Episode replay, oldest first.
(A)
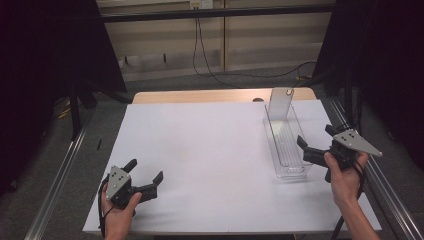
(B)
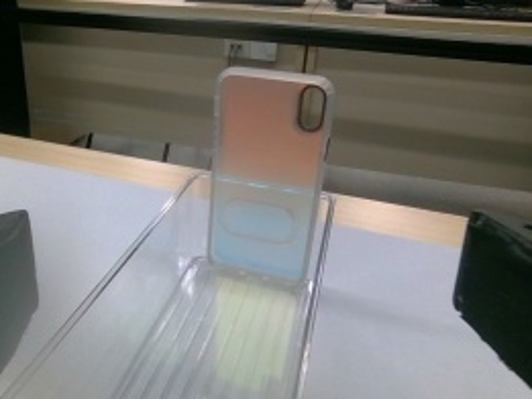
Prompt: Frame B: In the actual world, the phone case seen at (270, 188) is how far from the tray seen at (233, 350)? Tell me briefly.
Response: Best guess: 10.8 centimeters.

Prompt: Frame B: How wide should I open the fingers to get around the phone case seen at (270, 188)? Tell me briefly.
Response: I'd say 7.3 centimeters.

